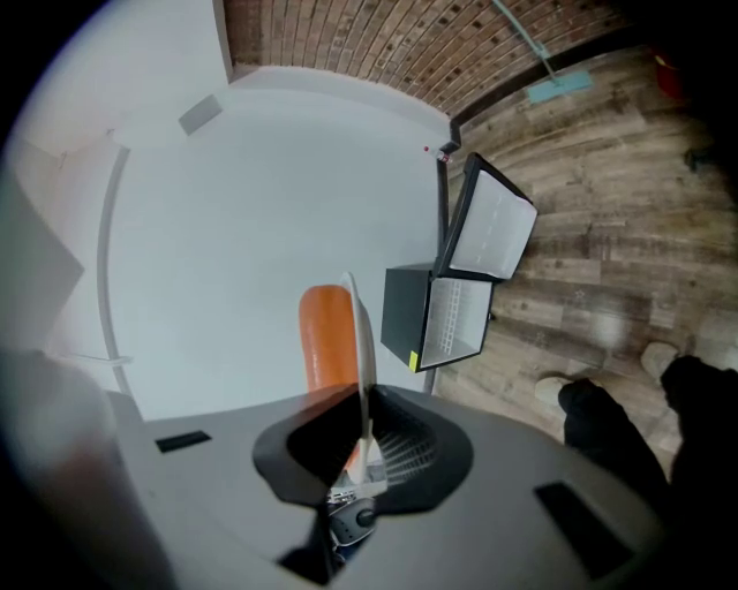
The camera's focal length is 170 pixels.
Is distance camera to the spot at (238, 370) smaller than 10 inches? True or false?
Answer: false
Of the spot at (414, 150) and the spot at (291, 251), which sits deeper in the scene?
Answer: the spot at (414, 150)
How far does the spot at (291, 251) sit from the spot at (238, 370)?
Answer: roughly 25.7 inches
Determine whether the spot at (258, 360) is located at a distance greater than 70 inches from the camera. True or false?
Answer: false
How far do you reckon the spot at (483, 399) is from the spot at (258, 360)?
Answer: roughly 48.6 inches
ok so the spot at (249, 247) and the spot at (464, 285), which one is further away from the camera in this shot
Answer: the spot at (464, 285)
Please compute the straight-line distance between the spot at (414, 150) and the spot at (249, 247).
Answer: roughly 44.3 inches
What's the depth of the spot at (483, 399) in this frame?
Answer: roughly 31.8 inches
